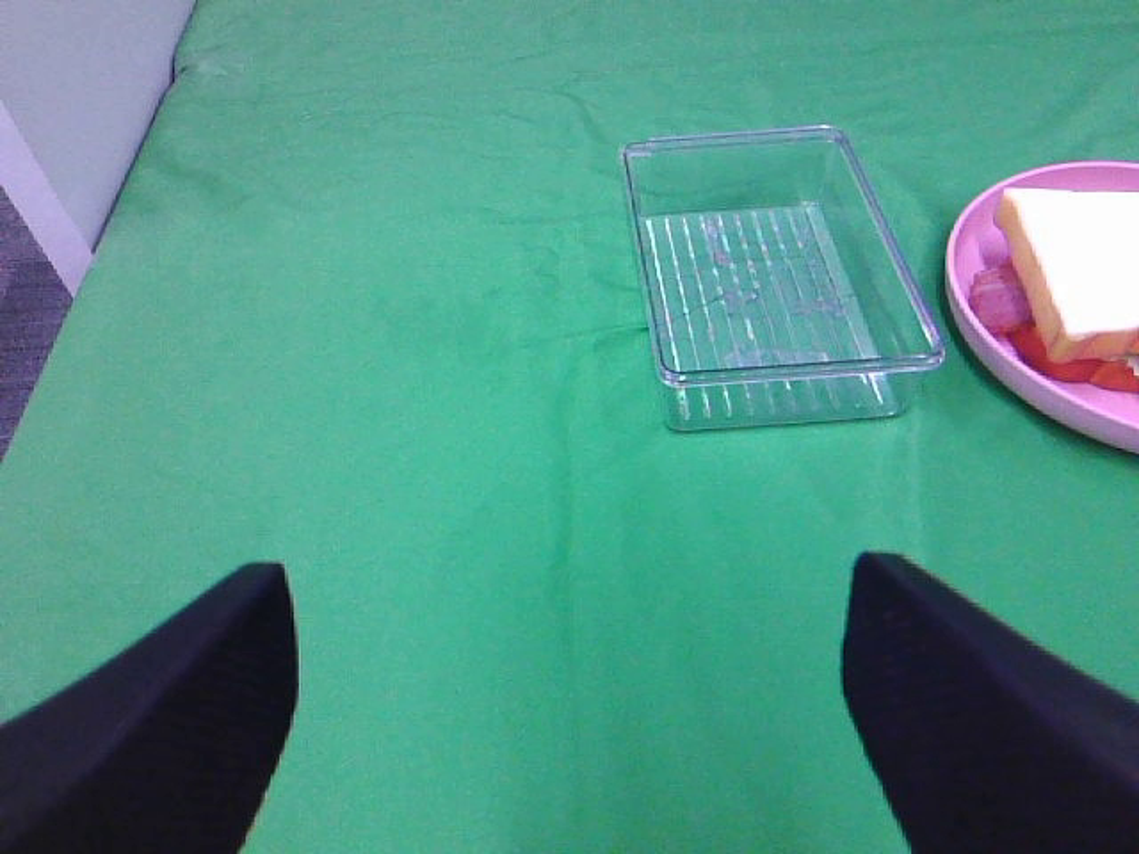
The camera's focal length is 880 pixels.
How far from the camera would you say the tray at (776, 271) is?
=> About 52.0 centimetres from the camera.
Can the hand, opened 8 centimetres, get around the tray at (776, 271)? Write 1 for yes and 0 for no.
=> 0
